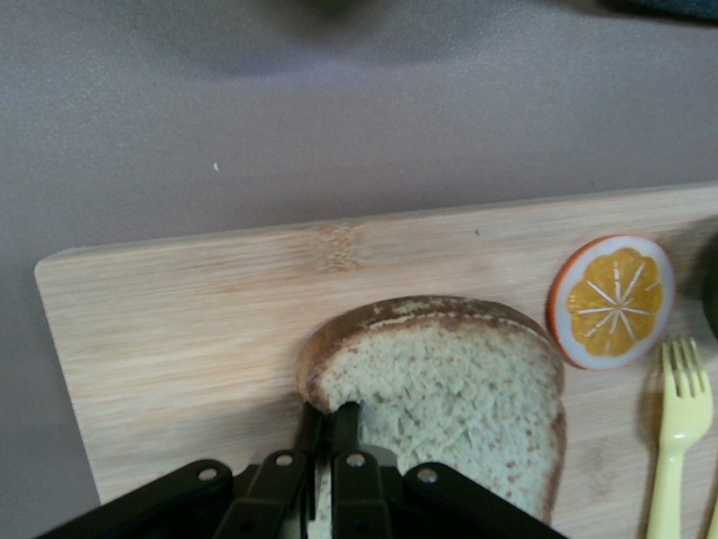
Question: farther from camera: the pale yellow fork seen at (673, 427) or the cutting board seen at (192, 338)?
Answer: the pale yellow fork

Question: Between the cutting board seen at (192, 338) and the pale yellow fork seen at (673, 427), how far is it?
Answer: 209 millimetres

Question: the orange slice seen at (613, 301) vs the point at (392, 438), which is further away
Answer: the orange slice seen at (613, 301)

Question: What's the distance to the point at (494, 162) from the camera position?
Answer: 172 millimetres

